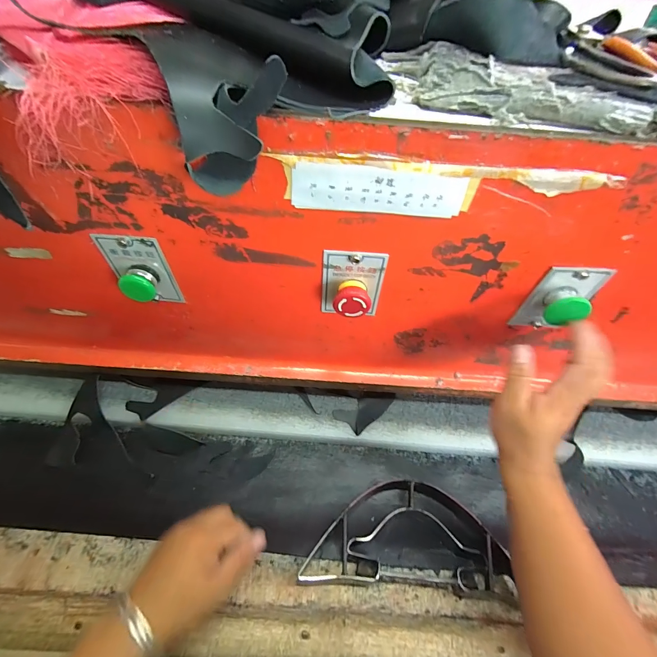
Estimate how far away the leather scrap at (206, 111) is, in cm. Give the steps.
Endpoints: (214, 34), (214, 194)
Real size: about 10.7 cm
Size in the image = 194 - 34 = 160 px
Focal length: about 330 px
Depth = focal length * real size / size in the image = 330 * 10.7 / 160 = 22.1 cm
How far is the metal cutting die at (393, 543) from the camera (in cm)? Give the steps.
Endpoints: (297, 573), (517, 593)
Real size: about 27.6 cm
Size in the image = sqrt((517 - 297)^2 + (593 - 573)^2) = 221 px
Depth = focal length * real size / size in the image = 330 * 27.6 / 221 = 41.2 cm
